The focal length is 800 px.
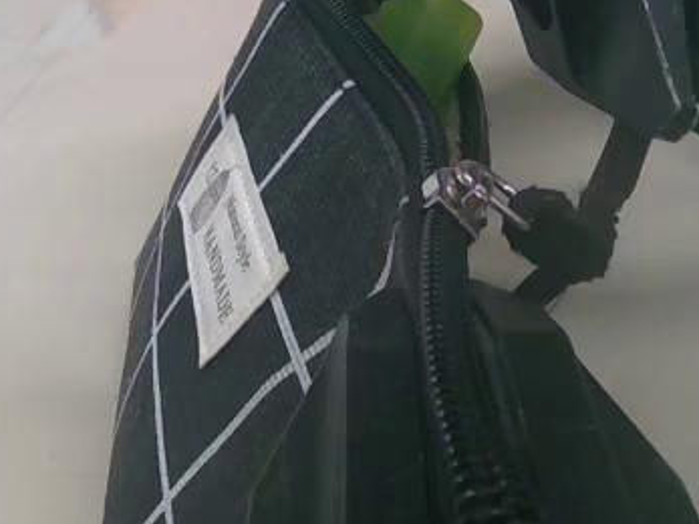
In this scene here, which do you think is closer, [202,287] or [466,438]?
[466,438]

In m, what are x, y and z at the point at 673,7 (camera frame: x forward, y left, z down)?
(0.091, -0.037, -0.029)

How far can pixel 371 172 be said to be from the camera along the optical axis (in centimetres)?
12.2

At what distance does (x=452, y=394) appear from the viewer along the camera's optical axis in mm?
69

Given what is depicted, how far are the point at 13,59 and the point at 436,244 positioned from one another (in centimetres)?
47.2

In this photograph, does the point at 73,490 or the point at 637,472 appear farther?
the point at 73,490

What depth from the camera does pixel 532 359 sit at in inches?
2.88

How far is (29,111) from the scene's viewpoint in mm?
421

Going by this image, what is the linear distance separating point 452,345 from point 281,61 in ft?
0.35

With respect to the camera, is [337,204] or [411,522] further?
[337,204]

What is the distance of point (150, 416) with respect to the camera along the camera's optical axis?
0.556ft

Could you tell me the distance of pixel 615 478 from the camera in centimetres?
6.4

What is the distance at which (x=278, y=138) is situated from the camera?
0.524 feet

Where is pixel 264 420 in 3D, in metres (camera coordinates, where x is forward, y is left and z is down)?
(0.132, 0.014, 0.026)

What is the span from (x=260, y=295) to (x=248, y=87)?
2.21 inches

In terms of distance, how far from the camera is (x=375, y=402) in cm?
7.0

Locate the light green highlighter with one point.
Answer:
(424,29)

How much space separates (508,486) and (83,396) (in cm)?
19.7

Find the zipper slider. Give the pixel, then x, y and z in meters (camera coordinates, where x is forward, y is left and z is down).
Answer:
(468, 192), at (0.100, -0.015, -0.009)
